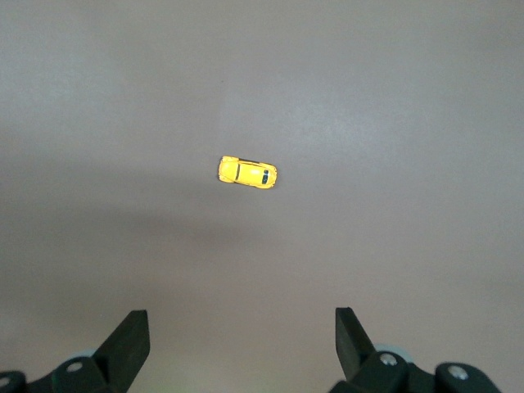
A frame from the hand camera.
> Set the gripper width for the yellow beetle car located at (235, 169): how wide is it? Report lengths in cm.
Side to side, the width of the yellow beetle car located at (235, 169) is about 4.5 cm.
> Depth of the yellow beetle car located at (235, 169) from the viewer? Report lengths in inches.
Along the camera's viewing axis, the yellow beetle car located at (235, 169) is 22.6 in out.
